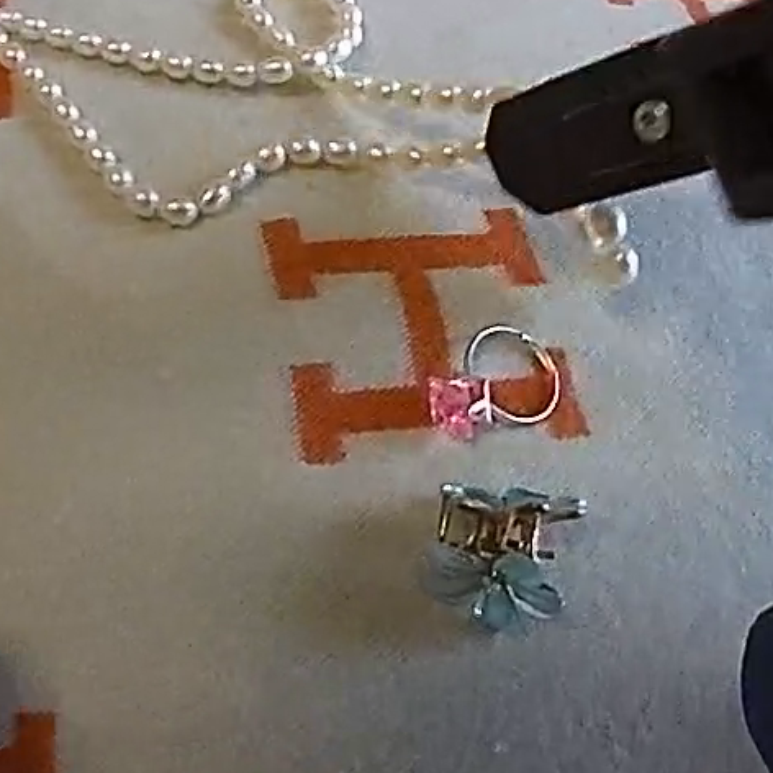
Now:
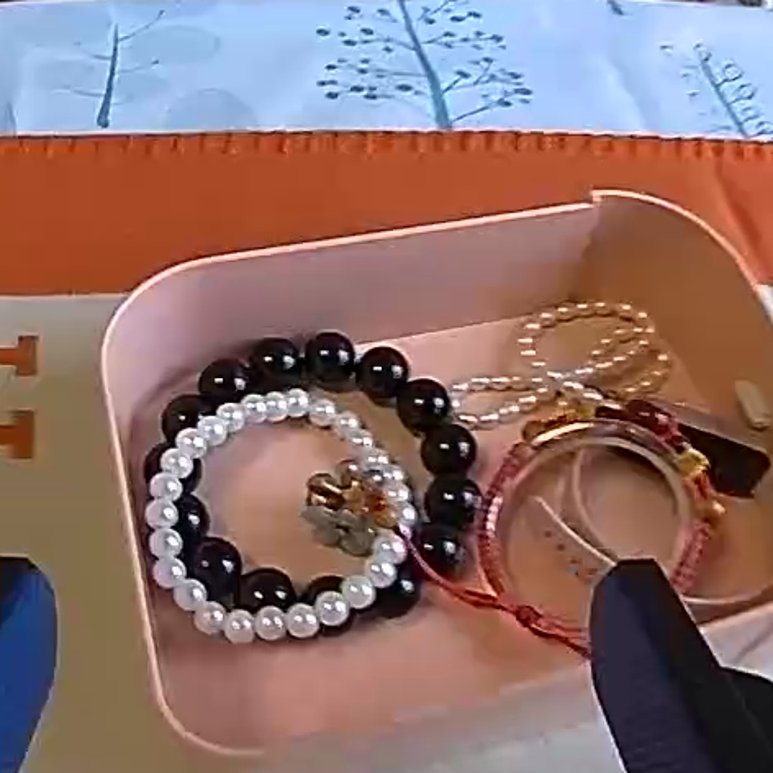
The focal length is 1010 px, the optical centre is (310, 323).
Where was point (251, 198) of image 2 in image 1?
out of view
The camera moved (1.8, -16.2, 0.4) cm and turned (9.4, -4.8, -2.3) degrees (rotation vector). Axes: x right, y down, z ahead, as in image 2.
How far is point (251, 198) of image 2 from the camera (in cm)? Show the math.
Same point in image 1: out of view, so can't triangulate
Estimated depth ~ 34.0 cm
